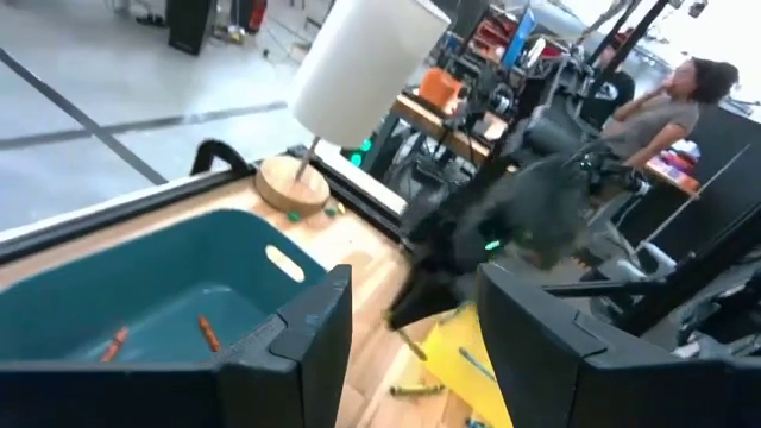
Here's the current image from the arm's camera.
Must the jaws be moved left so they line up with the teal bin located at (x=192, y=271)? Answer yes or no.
Yes
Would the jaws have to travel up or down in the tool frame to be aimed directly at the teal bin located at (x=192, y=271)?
Down.
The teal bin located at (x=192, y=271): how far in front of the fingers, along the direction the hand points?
About 319 millimeters.
